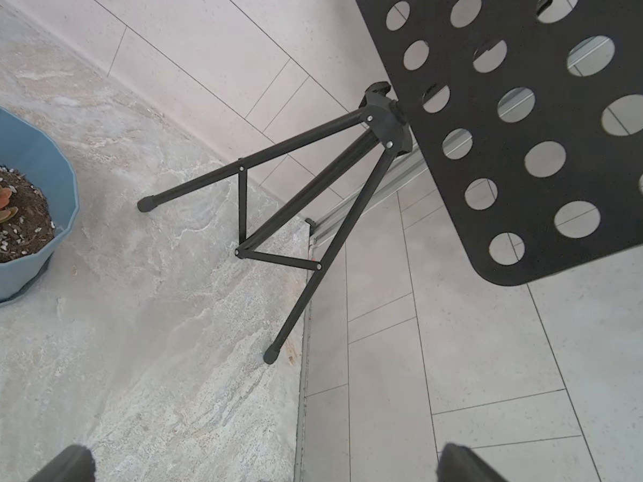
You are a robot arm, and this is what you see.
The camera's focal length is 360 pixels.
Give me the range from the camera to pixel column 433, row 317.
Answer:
50.0 centimeters
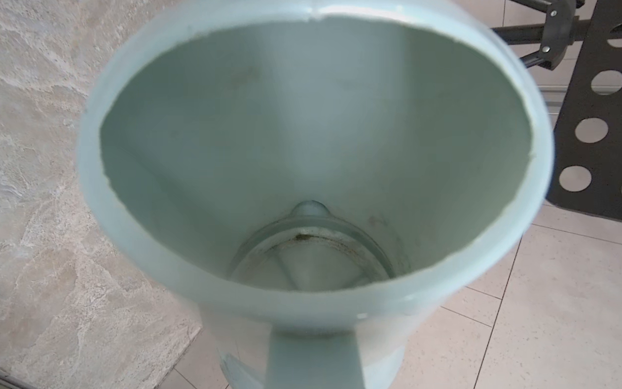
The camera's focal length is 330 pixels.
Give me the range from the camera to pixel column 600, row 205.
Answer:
28.1 centimeters
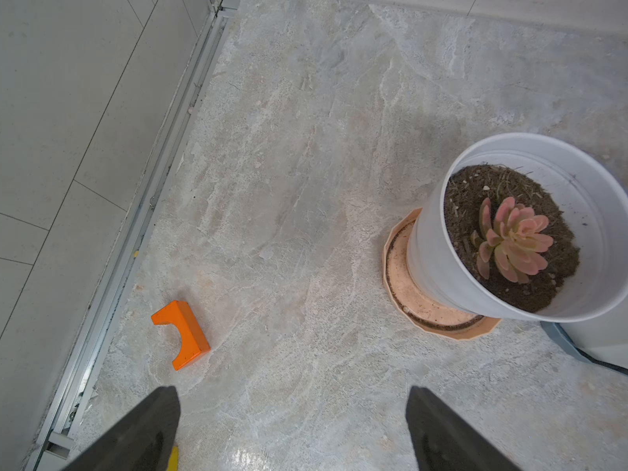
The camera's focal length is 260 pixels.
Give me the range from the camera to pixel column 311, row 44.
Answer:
39.6 centimeters
